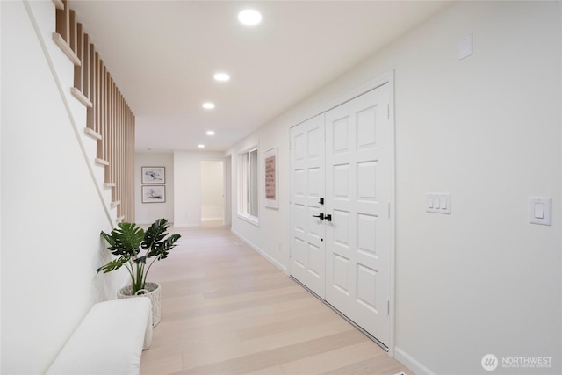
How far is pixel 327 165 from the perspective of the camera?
2.89m

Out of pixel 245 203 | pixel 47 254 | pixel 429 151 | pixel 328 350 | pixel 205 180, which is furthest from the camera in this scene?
pixel 205 180

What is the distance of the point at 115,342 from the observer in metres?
1.42

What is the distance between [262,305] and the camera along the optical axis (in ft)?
9.66

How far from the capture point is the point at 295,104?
3625 mm

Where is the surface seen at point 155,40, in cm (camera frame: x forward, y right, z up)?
(203, -92, 108)

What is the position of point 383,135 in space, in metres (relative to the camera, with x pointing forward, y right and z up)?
(2.16, 0.80, 0.41)

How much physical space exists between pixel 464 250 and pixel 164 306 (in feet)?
9.27

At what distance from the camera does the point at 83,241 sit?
188cm

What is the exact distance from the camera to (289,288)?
11.3 ft

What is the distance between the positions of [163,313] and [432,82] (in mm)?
3062

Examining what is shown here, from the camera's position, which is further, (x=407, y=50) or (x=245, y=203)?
(x=245, y=203)

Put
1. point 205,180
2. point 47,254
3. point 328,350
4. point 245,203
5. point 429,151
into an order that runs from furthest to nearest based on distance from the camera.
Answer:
1. point 205,180
2. point 245,203
3. point 328,350
4. point 429,151
5. point 47,254

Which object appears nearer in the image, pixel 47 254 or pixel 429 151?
pixel 47 254

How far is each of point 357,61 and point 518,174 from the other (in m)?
1.54

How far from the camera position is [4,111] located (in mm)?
1069

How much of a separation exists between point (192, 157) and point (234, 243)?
11.8 ft

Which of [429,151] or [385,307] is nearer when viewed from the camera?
[429,151]

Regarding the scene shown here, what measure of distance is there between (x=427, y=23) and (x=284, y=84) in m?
1.46

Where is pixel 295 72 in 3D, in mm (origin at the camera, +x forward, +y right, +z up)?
(2600, 137, 1090)

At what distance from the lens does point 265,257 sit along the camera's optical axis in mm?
4824

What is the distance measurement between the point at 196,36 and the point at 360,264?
2262 millimetres

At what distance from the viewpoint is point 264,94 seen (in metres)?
3.22
